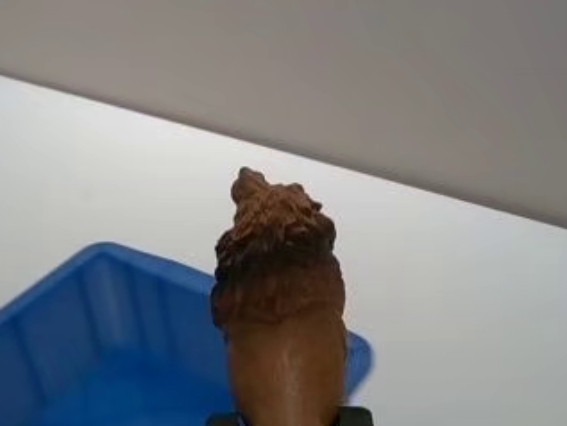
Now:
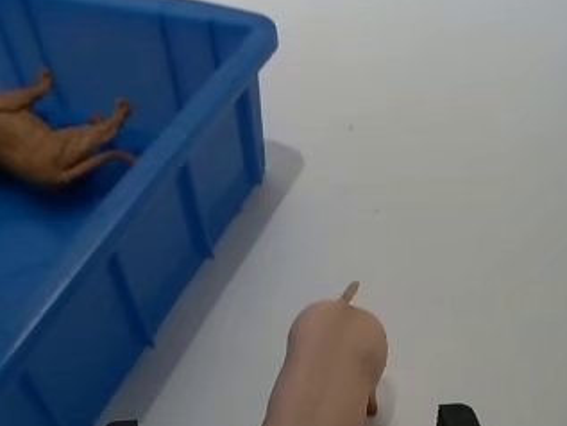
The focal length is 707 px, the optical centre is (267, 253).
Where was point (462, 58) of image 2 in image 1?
[531, 359]
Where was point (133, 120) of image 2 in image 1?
hidden
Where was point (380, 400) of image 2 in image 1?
out of view
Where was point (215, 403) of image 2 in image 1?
out of view
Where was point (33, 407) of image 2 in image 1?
out of view
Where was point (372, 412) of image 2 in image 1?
out of view
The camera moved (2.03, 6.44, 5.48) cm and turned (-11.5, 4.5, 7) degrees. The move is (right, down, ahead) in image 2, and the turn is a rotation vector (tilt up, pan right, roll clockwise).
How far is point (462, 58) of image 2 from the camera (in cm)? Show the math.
Match in image 1: (531, 359)
Lens distortion: small
Without the rotation = (531, 359) rotated by (11.5, -4.5, -7) degrees = (470, 187)
Shift in y = 187 − 58 = 129 px
Pixels from centre = 187 − 253 = -66 px
Depth = (focal length × move down − pixels from centre × move ahead) / shift = (707 × 6.44 − (-66) × 5.48) / 129 = (4553.08 − (-361.68)) / 129 = 4914.76 / 129 = 38.1 cm
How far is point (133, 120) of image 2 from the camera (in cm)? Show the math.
Match in image 1: hidden, so can't triangulate
Depth ≈ 34.1 cm
